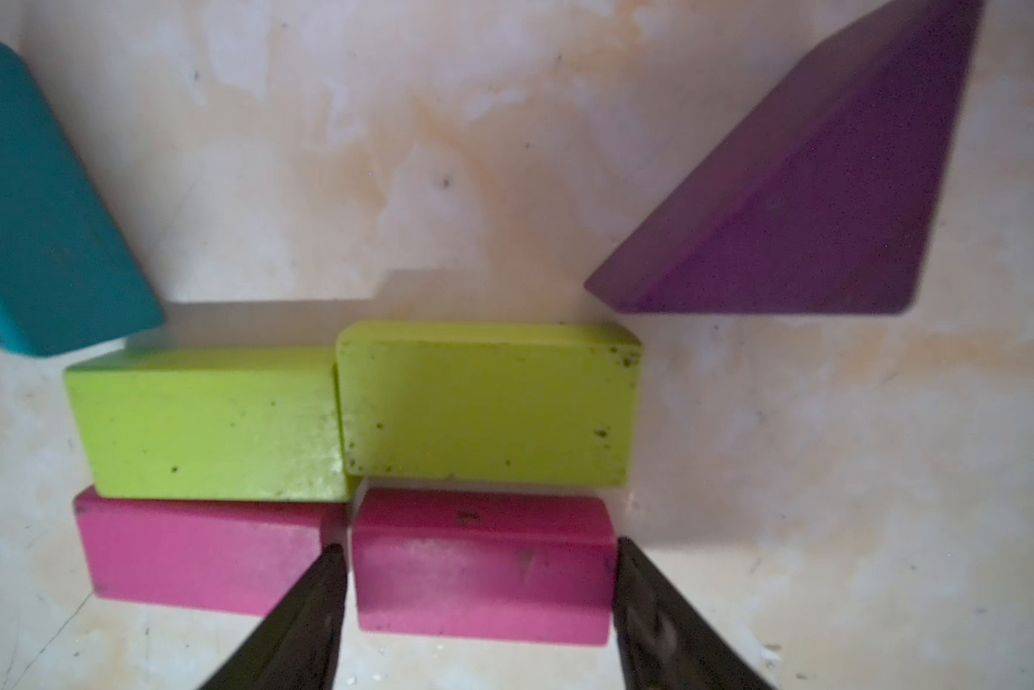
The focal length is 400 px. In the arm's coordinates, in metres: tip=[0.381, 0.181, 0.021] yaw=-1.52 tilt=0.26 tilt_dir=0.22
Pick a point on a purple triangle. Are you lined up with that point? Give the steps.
Purple triangle: pixel (808, 183)
Going straight down, the gripper lands at: (473, 574)
Gap right in the image ~ 0.047 m
Gap up in the image ~ 0.079 m
Image right, in the arm's axes = (cos(yaw), sin(yaw)) = (cos(-1.52), sin(-1.52)) = (0.051, -0.999)
Image up, in the arm's axes = (-sin(yaw), cos(yaw)) = (0.999, 0.051)
Move = gap right * image right + gap up * image up = 0.047 * (0.051, -0.999) + 0.079 * (0.999, 0.051) = (0.081, -0.043) m
Goal = tip + move = (0.381, 0.181) + (0.081, -0.043) = (0.462, 0.138) m
Length of the move = sqrt(0.081**2 + (-0.043)**2) = 0.092 m
Lined up (within 0.02 m)? 0.092 >= 0.02, so no
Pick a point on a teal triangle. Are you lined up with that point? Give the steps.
Teal triangle: pixel (9, 203)
Going straight down, the gripper lands at: (473, 574)
Gap right in the image ~ -0.080 m
Gap up in the image ~ 0.077 m
Image right, in the arm's axes = (cos(yaw), sin(yaw)) = (cos(-1.52), sin(-1.52)) = (0.051, -0.999)
Image up, in the arm's axes = (-sin(yaw), cos(yaw)) = (0.999, 0.051)
Move = gap right * image right + gap up * image up = -0.080 * (0.051, -0.999) + 0.077 * (0.999, 0.051) = (0.073, 0.084) m
Goal = tip + move = (0.381, 0.181) + (0.073, 0.084) = (0.454, 0.265) m
Length of the move = sqrt(0.073**2 + 0.084**2) = 0.111 m
Lined up (within 0.02 m)? 0.111 >= 0.02, so no
